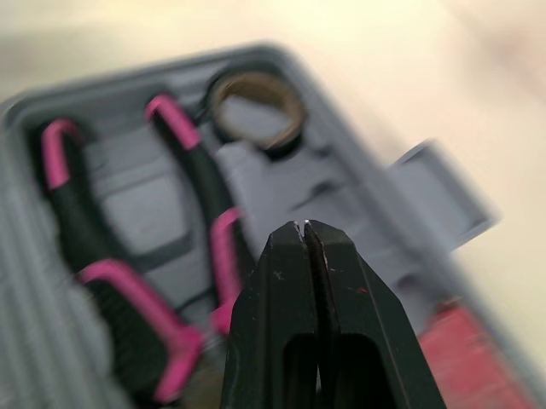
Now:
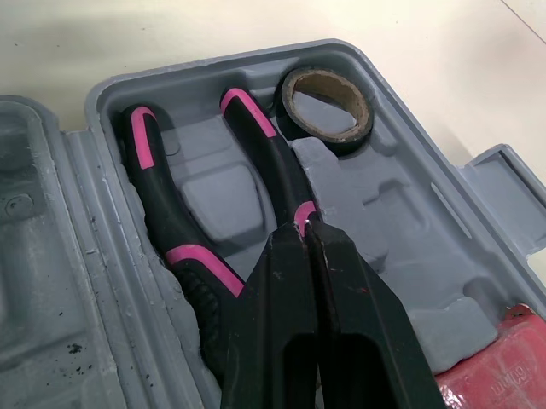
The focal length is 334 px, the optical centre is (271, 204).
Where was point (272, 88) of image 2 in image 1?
[200, 94]
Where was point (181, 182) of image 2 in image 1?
[103, 197]
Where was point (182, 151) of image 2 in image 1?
[109, 163]
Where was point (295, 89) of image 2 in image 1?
[225, 95]
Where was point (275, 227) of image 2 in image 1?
[203, 237]
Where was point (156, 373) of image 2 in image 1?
[59, 398]
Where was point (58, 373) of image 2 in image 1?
out of view
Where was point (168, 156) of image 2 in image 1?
[91, 170]
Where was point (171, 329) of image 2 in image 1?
[81, 351]
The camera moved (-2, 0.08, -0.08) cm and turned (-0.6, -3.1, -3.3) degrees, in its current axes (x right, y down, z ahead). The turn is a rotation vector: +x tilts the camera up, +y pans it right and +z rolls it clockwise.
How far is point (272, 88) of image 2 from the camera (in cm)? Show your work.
In image 1: (200, 94)
Lens distortion: small
With the camera's turn undone = (200, 94) rotated by (0.6, 3.1, 3.3) degrees = (225, 88)
Parallax in x = 225 - 272 = -47 px
Pixels from centre = 225 - 271 = -46 px
Depth = (focal length * move right - pixels from centre * move ahead) / parallax = (334 * (-2) - (-46) * (-0.08)) / (-47) = (-668 - 3.68) / (-47) = -671.68 / (-47) = 14.3 cm
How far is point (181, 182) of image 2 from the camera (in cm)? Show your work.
In image 1: (103, 197)
Lens distortion: small
With the camera's turn undone = (103, 197) rotated by (0.6, 3.1, 3.3) degrees = (126, 185)
Parallax in x = 126 - 181 = -55 px
Pixels from centre = 126 - 271 = -145 px
Depth = (focal length * move right - pixels from centre * move ahead) / parallax = (334 * (-2) - (-145) * (-0.08)) / (-55) = (-668 - 11.6) / (-55) = -679.6 / (-55) = 12.4 cm
